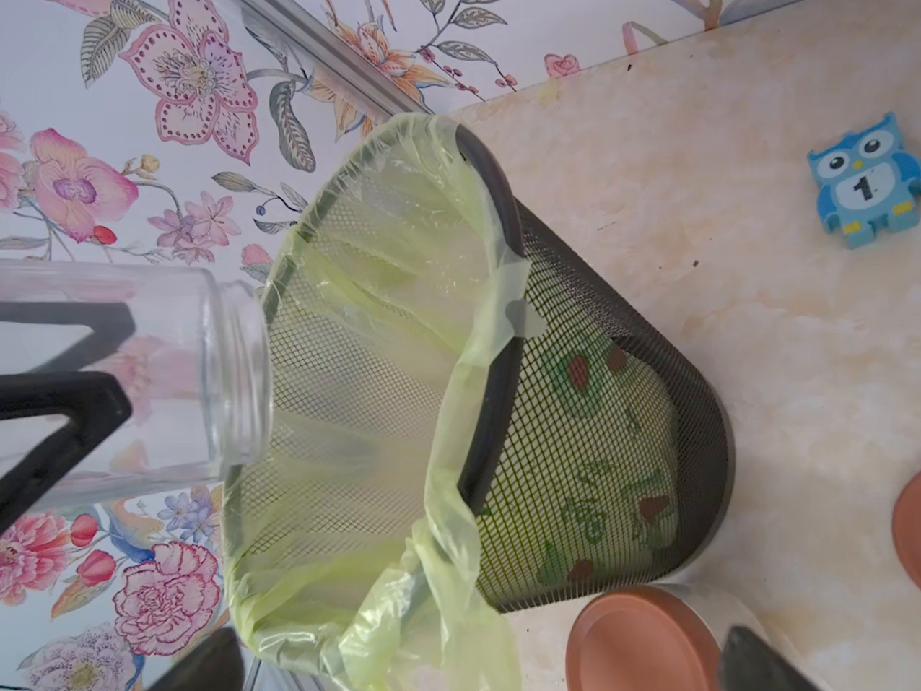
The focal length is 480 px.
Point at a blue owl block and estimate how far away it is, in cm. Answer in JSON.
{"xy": [873, 181], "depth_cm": 30.3}
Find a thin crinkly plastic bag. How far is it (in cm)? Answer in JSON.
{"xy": [396, 281], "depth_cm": 31.2}
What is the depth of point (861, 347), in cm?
30.4
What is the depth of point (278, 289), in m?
0.304
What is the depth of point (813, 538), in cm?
29.9
